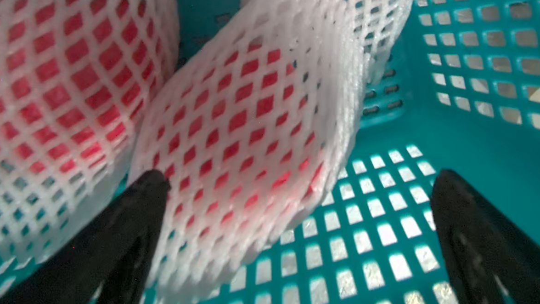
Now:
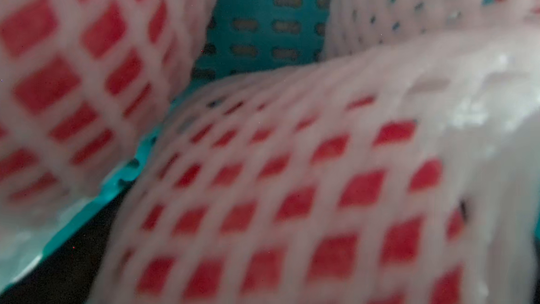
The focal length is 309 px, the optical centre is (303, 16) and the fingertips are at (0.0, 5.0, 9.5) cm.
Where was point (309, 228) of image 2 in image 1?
[231, 88]
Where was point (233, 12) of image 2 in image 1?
[192, 33]
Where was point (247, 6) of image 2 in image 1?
[200, 28]
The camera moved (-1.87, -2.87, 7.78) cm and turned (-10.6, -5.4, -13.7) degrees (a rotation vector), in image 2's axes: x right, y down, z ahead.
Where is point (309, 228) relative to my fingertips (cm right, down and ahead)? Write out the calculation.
In image 1: (231, 88)
Lens distortion: small
Without the rotation = (231, 88) rotated by (10.6, 5.4, 13.7) degrees = (254, 14)
Parallax in y = 14 - 228 = -214 px
Pixels from centre = 14 - 16 = -2 px
Depth = (focal length × move down - pixels from centre × move ahead) / parallax = (309 × (-2.87) - (-2) × 7.78) / (-214) = (-886.83 - (-15.56)) / (-214) = -871.27 / (-214) = 4.1 cm
Right of the camera ≈ 0.1 cm
Down from the camera ≈ 2.6 cm
Offset = (right, down, depth) - fingertips = (0.1, 2.6, 4.1) - (0.0, 5.0, 9.5) = (0.1, -2.4, -5.4) cm
Between the fingers? no
